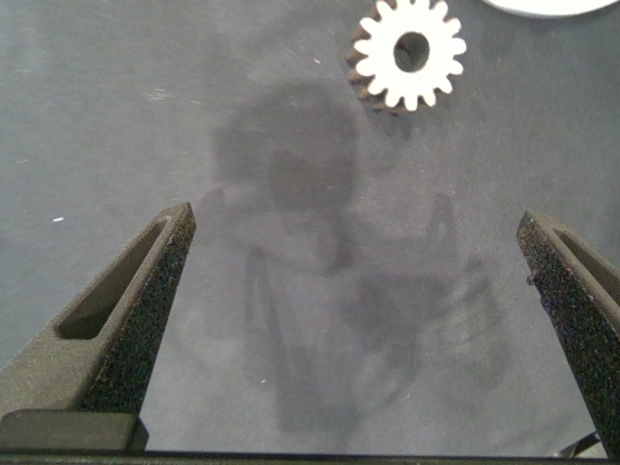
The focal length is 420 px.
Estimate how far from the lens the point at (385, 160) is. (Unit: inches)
7.5 inches

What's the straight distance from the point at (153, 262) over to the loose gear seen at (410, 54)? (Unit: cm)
13.0 centimetres

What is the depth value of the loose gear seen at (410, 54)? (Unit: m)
0.167 metres

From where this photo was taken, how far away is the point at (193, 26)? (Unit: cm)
16.8 centimetres

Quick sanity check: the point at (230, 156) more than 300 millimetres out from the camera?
no

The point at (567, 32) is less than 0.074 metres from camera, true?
no

